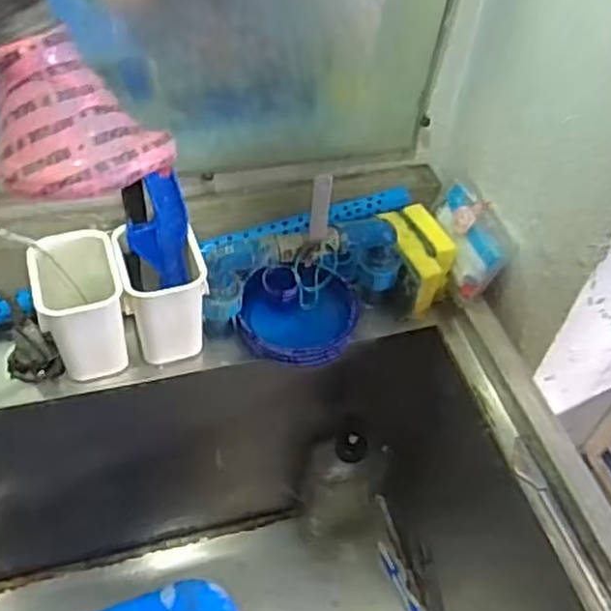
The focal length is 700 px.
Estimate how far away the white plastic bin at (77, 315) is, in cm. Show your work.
Opposite edges: (66, 231), (96, 381)
Real span ≈ 13.7 cm
Apparent span = √((96 - 66)² + (381 - 231)²) = 153 px
Depth = focal length · real span / apparent span = 700 · 13.7 / 153 = 62.7 cm
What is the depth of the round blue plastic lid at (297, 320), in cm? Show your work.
Opposite edges: (235, 315), (360, 315)
Real span ≈ 12.5 cm
Apparent span = 360 - 235 = 125 px
Depth = focal length · real span / apparent span = 700 · 12.5 / 125 = 70.0 cm
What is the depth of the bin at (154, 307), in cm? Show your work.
Opposite edges: (126, 227), (145, 363)
Real span ≈ 12.6 cm
Apparent span = √((145 - 126)² + (363 - 227)²) = 137 px
Depth = focal length · real span / apparent span = 700 · 12.6 / 137 = 64.4 cm
